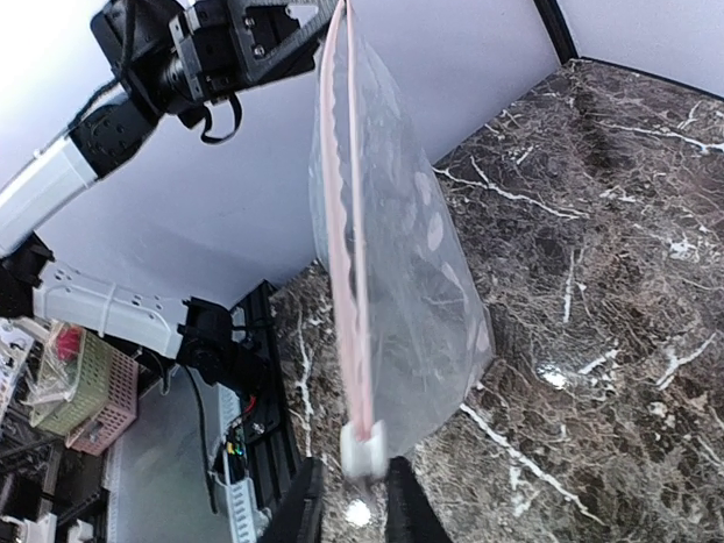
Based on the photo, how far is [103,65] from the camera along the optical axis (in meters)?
0.432

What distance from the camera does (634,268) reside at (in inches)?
12.70

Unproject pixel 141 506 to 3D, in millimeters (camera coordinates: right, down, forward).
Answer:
(-372, 400, 523)

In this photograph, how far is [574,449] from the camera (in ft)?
0.878

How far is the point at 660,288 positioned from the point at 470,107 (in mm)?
449

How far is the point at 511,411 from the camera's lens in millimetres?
322

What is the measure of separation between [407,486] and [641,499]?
0.266m

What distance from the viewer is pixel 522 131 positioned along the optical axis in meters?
0.542

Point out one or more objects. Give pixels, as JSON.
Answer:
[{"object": "white slider", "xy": [366, 451]}]

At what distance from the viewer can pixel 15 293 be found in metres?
0.324

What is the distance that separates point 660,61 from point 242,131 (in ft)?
2.146

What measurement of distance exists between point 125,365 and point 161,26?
0.775 metres

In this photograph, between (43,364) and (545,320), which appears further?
(43,364)

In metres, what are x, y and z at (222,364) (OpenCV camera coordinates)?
(-0.173, 0.116, 0.467)

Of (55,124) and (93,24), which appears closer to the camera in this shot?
(93,24)

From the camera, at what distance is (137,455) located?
0.622 meters

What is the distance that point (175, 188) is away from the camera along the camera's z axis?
0.571 meters

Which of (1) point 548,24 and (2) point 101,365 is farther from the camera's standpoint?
(2) point 101,365
